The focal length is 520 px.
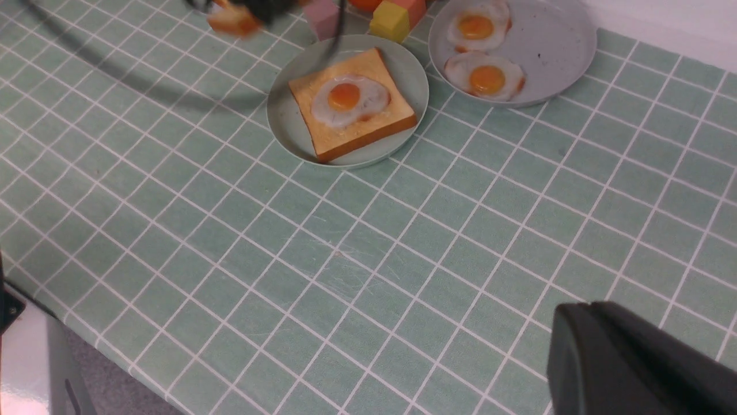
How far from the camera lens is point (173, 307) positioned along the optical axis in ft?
1.74

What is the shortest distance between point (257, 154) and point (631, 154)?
1.322 feet

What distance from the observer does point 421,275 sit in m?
0.51

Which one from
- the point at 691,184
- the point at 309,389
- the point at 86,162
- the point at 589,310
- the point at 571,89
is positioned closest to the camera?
the point at 589,310

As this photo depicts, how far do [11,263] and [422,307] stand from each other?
18.04 inches

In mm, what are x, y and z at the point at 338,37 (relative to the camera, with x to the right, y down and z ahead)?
(-51, -226, 658)

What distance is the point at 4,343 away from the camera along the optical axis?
538 mm

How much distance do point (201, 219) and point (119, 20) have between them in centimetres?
37.2

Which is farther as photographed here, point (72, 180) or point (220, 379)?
point (72, 180)

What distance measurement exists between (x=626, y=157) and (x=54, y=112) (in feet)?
2.27

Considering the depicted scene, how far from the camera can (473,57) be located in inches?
23.89

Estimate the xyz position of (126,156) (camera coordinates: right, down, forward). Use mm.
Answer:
(-302, -72, 627)

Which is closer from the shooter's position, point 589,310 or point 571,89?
point 589,310

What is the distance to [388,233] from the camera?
533mm

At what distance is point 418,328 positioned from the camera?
0.48 metres

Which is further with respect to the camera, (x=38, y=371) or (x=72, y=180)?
(x=72, y=180)

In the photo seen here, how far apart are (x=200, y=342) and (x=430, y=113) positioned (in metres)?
0.34

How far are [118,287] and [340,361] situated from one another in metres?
0.25

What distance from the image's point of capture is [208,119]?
636mm

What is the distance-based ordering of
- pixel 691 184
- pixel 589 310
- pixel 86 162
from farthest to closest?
pixel 86 162
pixel 691 184
pixel 589 310

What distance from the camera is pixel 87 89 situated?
0.69 meters

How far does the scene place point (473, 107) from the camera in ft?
1.93

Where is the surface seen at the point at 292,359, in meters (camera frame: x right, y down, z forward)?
(-0.081, 0.133, 0.489)
